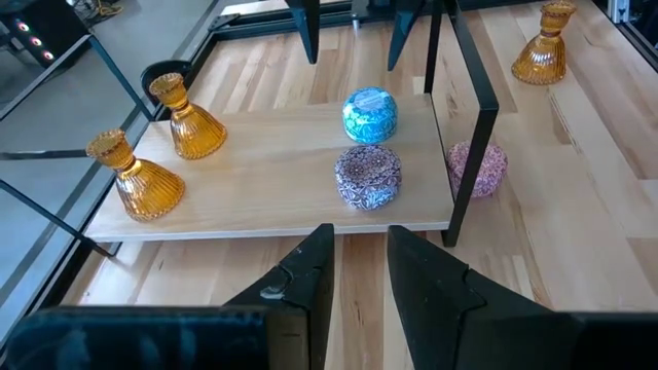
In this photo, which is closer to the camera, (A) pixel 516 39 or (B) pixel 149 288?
(B) pixel 149 288

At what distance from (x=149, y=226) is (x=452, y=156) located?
0.341 meters

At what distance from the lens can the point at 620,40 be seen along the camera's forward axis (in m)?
0.507

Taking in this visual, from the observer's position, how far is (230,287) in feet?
1.146

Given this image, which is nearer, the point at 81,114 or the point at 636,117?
the point at 636,117

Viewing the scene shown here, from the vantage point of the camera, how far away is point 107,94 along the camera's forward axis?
7.601 feet

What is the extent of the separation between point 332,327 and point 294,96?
37.8cm

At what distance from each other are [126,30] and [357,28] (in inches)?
128.71

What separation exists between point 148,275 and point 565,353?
417mm

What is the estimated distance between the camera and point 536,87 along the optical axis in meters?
0.472

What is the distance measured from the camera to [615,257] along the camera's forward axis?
0.305 m

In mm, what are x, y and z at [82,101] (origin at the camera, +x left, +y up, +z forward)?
(1738, 609, 2301)

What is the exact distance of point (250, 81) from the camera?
0.603 metres

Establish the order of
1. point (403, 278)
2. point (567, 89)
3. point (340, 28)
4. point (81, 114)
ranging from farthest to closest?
point (81, 114), point (340, 28), point (567, 89), point (403, 278)

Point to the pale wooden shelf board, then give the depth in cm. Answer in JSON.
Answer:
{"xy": [257, 180], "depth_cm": 37.8}

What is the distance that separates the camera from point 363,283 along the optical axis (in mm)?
332

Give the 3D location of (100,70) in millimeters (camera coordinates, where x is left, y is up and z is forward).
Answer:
(1810, 923, 2578)

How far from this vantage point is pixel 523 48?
1.609ft
